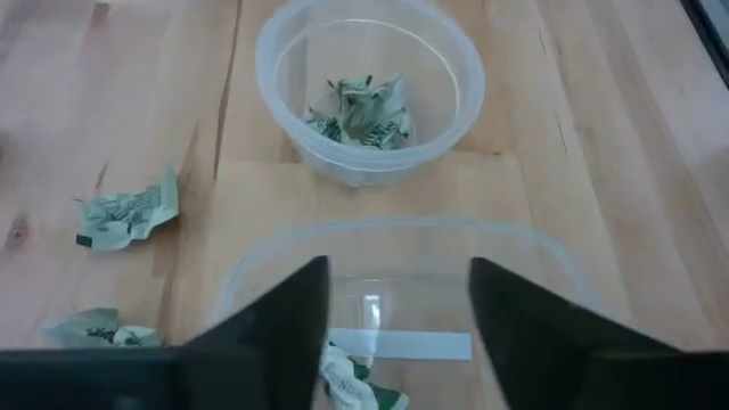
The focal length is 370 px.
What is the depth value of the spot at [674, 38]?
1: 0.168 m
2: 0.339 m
2: 0.339 m
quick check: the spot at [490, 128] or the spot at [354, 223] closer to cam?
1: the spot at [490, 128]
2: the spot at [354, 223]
2: the spot at [354, 223]
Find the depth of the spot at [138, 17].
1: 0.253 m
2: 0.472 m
1: 0.253 m
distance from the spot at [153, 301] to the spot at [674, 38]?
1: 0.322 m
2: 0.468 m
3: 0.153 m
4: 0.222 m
2: 0.468 m
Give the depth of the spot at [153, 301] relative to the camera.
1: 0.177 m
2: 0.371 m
1: 0.177 m
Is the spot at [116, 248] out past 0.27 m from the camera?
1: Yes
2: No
2: No
